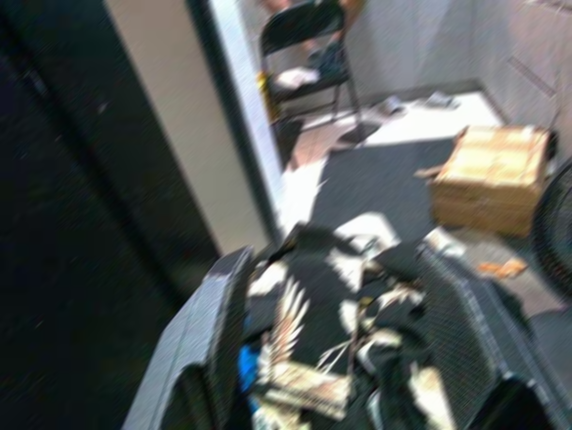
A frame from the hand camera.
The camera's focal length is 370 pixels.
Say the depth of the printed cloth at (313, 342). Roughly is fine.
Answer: about 0.34 m
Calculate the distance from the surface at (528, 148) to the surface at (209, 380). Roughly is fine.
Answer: about 1.37 m
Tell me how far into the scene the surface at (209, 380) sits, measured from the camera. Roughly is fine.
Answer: about 0.07 m
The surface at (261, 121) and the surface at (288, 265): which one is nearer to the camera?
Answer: the surface at (288, 265)
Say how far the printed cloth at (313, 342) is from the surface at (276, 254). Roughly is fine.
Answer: about 0.15 m
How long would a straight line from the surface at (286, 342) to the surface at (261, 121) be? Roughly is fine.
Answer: about 0.97 m
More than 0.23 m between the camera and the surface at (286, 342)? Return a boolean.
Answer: true
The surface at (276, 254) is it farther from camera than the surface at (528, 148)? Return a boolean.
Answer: false
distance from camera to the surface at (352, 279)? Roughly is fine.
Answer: about 0.37 m
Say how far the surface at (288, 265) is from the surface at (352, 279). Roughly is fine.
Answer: about 0.07 m
